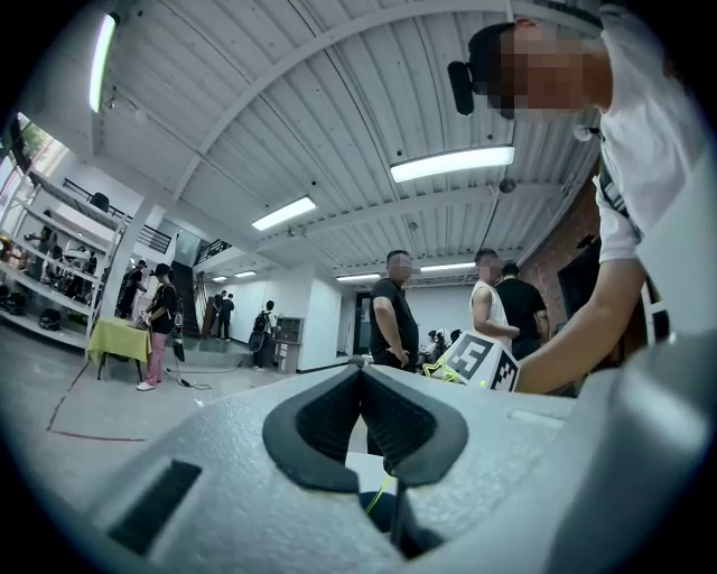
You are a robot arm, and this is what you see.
[INFO] line length point (288, 293) to point (425, 214) (m): 3.80
[INFO] point (267, 339) range from camera (m): 3.74
[INFO] farthest of point (346, 311) and point (425, 214): point (346, 311)
[INFO] depth reading for point (288, 293) (m): 4.42
